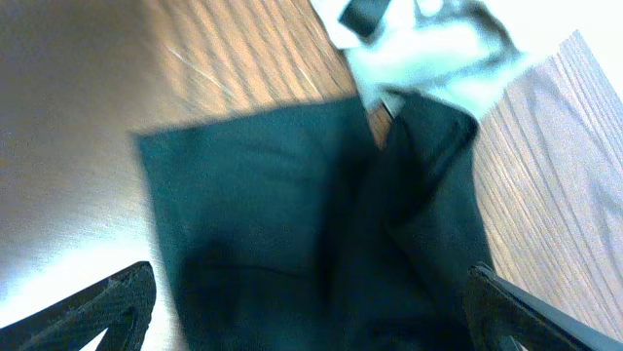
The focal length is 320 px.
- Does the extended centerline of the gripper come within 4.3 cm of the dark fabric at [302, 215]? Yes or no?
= Yes
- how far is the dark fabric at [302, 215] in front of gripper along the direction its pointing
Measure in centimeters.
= 7.1
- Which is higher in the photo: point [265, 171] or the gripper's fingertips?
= Point [265, 171]
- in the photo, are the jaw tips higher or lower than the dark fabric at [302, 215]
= Lower
